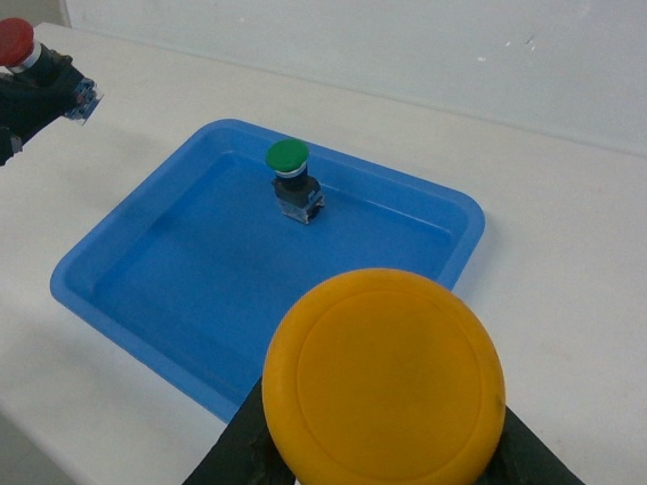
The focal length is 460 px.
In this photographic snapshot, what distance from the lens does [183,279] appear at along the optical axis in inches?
16.70

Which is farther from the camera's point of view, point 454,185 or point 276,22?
point 276,22

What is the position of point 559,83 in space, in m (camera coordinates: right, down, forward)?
(0.235, -0.158, 0.457)

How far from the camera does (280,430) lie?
6.8cm

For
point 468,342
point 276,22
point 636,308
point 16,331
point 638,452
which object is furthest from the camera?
point 276,22

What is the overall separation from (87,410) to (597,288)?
1.381 ft

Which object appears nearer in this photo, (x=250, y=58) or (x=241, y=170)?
(x=241, y=170)

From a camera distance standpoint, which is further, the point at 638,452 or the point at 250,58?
the point at 250,58

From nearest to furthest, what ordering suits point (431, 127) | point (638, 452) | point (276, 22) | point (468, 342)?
1. point (468, 342)
2. point (638, 452)
3. point (431, 127)
4. point (276, 22)

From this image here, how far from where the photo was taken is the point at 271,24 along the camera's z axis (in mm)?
606

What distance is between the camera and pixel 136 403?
0.356 metres

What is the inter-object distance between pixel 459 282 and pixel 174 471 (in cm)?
26.4

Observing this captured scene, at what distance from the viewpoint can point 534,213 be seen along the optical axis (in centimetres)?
41.0

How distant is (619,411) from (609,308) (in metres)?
0.080

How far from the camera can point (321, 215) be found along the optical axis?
44.4 cm

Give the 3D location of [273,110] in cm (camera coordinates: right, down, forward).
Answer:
(-6.3, -16.3, 56.8)

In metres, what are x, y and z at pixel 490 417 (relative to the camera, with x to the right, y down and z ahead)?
(0.026, 0.027, 0.069)

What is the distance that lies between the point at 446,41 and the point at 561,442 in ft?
1.327

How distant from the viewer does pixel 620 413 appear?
301 millimetres

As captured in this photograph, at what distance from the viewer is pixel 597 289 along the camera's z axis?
35.8 centimetres

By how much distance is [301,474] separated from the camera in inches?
2.55

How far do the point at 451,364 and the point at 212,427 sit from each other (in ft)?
1.008

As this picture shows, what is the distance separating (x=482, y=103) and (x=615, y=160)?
14.6cm
